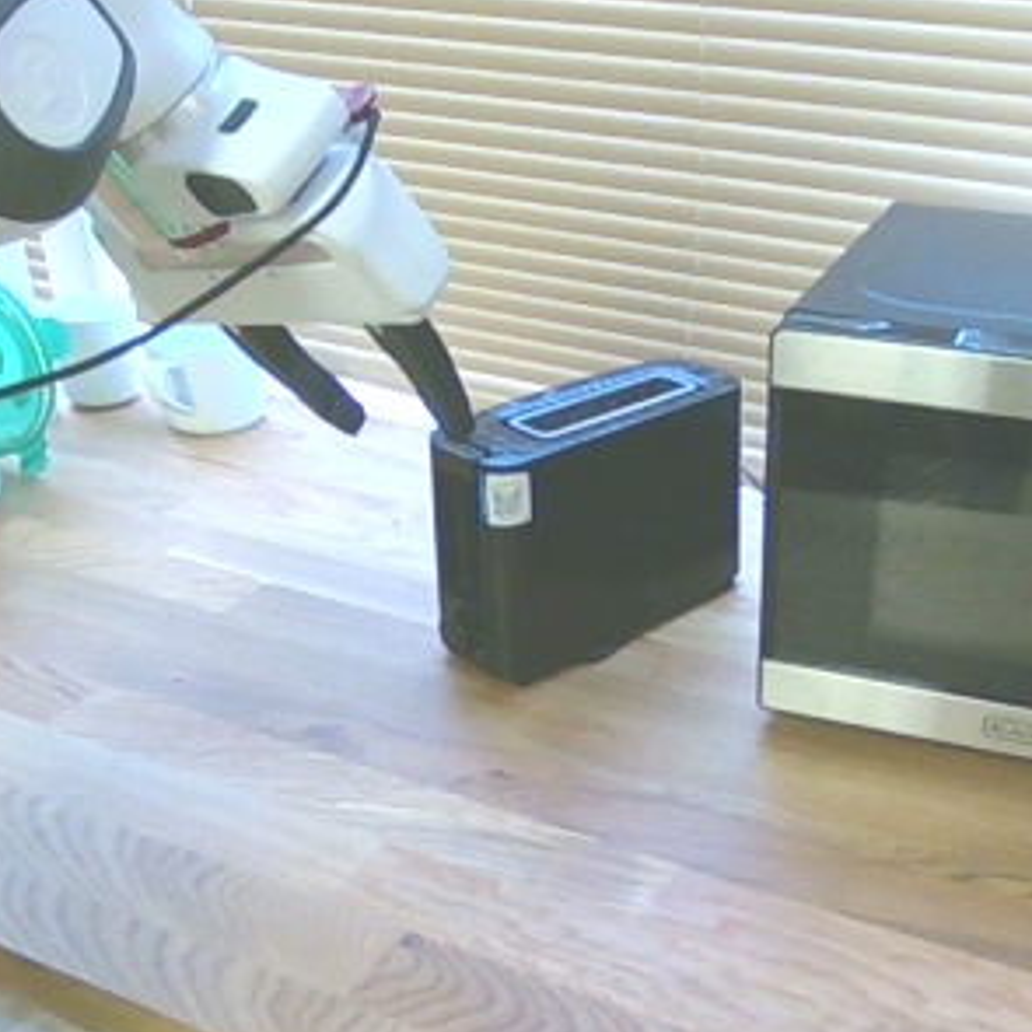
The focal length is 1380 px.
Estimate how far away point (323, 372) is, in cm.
75.9
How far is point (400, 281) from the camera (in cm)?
61.4
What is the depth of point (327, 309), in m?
0.659
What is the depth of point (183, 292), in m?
0.702
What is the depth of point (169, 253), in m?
0.681
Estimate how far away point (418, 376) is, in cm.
69.1
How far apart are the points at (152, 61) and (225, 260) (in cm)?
11.0
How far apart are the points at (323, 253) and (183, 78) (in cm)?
8.9
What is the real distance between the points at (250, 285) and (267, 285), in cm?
1.3
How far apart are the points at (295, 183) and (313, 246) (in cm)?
4.7
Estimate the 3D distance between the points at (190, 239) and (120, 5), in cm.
12.1
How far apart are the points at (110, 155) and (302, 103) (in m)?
0.094
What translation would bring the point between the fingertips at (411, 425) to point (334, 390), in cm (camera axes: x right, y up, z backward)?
-4.4, 2.0, -0.4
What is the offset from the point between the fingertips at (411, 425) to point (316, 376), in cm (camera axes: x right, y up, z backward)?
-5.0, 2.6, 0.7
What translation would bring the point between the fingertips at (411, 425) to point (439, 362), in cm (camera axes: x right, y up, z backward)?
2.7, 2.3, 6.3
